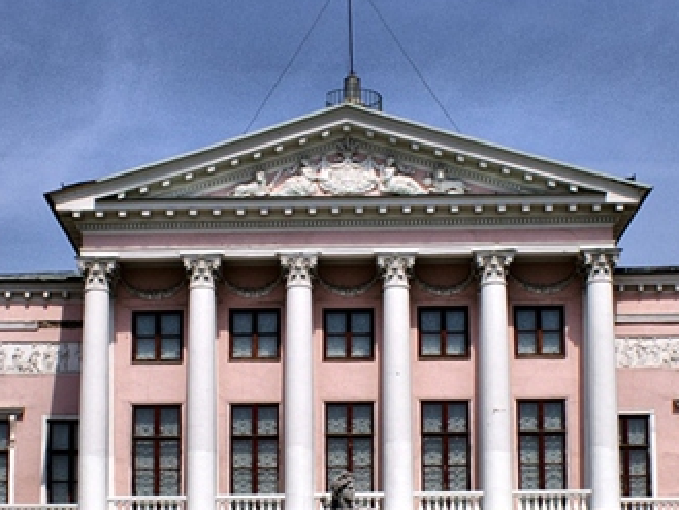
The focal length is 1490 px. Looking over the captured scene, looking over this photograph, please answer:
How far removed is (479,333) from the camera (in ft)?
125

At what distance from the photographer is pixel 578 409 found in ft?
126

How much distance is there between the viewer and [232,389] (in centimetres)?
3869

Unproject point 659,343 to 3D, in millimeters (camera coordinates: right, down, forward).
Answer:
(8615, 2396, 40088)

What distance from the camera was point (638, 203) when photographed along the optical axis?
38.1m

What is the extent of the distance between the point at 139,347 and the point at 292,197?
5694 millimetres

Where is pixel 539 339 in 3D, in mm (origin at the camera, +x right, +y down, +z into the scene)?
(5233, 2218, 38913)

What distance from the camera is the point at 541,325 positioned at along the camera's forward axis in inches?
1536

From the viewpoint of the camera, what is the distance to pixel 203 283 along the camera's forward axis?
124 ft

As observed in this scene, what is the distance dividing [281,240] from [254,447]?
212 inches

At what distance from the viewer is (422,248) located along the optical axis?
38167 mm

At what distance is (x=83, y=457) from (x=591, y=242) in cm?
1393

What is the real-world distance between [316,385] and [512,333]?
531cm

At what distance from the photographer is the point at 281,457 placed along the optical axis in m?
38.1

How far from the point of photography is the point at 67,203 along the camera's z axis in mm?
37985

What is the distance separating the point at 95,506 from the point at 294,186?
9545 mm

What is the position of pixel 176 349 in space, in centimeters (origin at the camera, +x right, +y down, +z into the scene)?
(-426, 249, 3890)

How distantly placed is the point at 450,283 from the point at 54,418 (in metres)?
11.2
